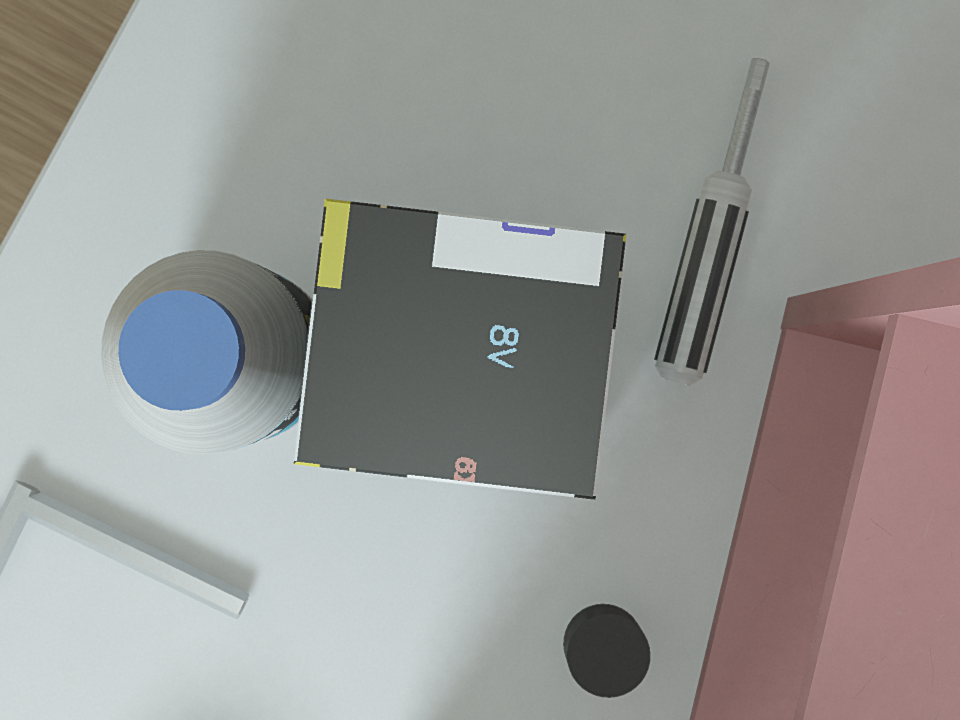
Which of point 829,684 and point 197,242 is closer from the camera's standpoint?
point 829,684

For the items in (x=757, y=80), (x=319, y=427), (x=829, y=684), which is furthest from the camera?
(x=757, y=80)

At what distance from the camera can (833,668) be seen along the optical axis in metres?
0.43

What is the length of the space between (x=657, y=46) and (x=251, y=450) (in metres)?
0.18

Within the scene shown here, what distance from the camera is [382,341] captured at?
0.47m

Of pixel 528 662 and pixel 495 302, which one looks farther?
pixel 528 662

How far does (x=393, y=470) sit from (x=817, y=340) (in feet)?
0.57

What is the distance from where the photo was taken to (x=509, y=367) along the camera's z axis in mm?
475

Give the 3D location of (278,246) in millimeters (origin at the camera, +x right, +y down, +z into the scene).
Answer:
(-65, -37, 595)

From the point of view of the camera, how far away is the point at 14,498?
0.59 metres

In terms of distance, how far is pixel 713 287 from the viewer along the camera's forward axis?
1.900 feet

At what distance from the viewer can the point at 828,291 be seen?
1.721ft

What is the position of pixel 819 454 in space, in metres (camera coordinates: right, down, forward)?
(0.107, 0.030, 0.585)

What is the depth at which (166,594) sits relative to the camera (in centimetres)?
59.5

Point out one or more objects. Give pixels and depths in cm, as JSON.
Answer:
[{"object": "screwdriver", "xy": [710, 251], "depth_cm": 57.9}, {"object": "box", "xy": [460, 349], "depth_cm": 47.5}]

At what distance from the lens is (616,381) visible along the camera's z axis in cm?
59.5

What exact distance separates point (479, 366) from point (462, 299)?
0.02 metres

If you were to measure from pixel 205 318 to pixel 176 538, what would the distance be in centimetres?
15.4
